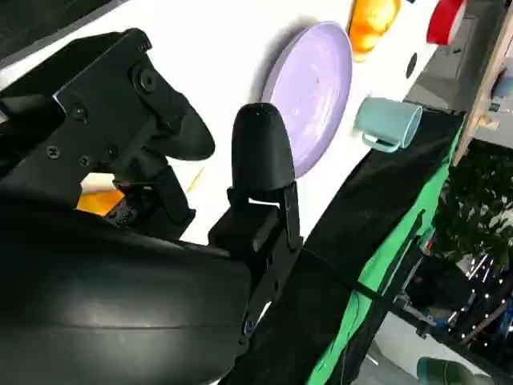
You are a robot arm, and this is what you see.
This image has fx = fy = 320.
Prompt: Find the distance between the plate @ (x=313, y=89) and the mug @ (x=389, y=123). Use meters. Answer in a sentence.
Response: The Euclidean distance from the plate @ (x=313, y=89) to the mug @ (x=389, y=123) measures 0.21 meters.

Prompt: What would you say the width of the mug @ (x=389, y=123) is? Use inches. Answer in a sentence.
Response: In reality, the mug @ (x=389, y=123) is 5 inches wide.

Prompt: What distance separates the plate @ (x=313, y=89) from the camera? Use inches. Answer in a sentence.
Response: The depth of the plate @ (x=313, y=89) is 16 inches.

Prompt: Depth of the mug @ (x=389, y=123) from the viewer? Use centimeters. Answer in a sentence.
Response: The mug @ (x=389, y=123) lies at roughly 54 centimeters from the camera.

